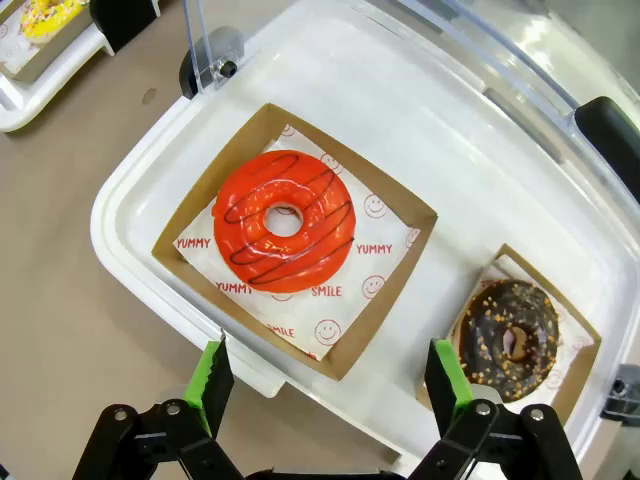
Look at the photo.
[request] In a horizontally flipped copy of this photo, which side of the red glazed donut @ (276, 264) would the yellow sprinkled donut @ (50, 19) be on: left or right?
[reply] right
[request] Which way, right or left, would the chocolate nut donut @ (510, 334) travel in the picture if someone kicked it straight at the red glazed donut @ (276, 264)?
[reply] left
[request] Loading items starting from the right side of the image, is the yellow sprinkled donut @ (50, 19) loaded before or after the chocolate nut donut @ (510, 334)?
[reply] after
